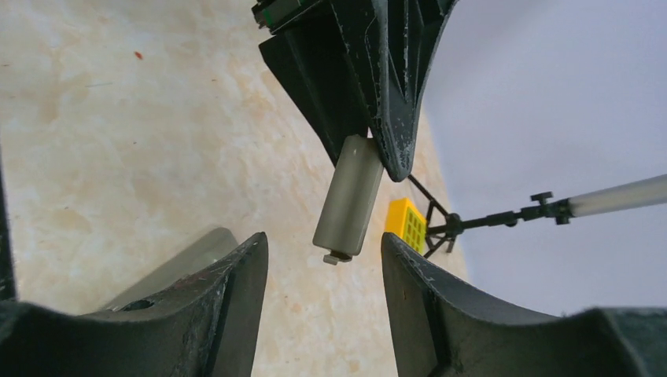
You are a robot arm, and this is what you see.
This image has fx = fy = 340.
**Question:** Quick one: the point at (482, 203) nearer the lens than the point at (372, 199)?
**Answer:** No.

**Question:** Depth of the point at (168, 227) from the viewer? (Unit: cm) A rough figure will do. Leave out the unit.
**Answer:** 27

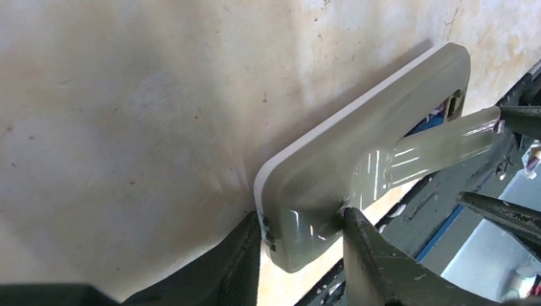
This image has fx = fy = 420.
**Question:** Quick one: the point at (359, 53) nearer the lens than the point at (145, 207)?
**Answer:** No.

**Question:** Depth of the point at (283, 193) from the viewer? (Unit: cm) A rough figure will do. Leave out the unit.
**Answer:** 13

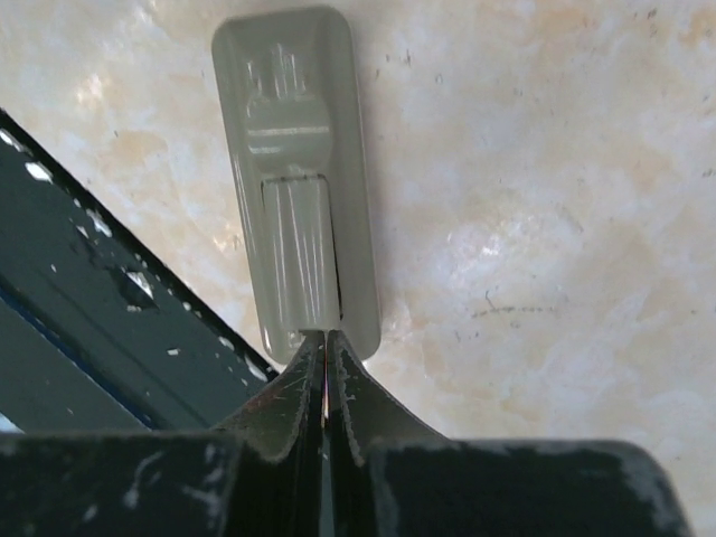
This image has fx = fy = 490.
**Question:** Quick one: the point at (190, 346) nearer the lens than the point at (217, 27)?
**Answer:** No.

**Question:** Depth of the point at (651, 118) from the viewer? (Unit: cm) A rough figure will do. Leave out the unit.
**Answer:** 18

